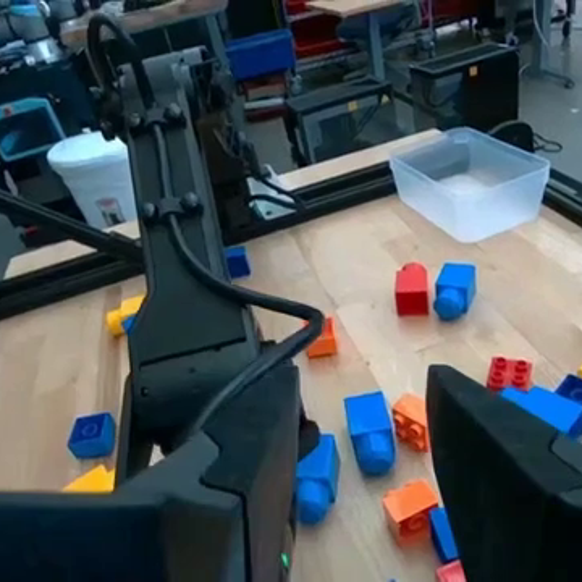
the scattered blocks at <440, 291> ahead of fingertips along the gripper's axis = 0.383 meters
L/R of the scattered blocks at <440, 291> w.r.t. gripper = Right
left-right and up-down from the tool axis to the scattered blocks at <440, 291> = Right: 0.114 meters and down: 0.122 meters
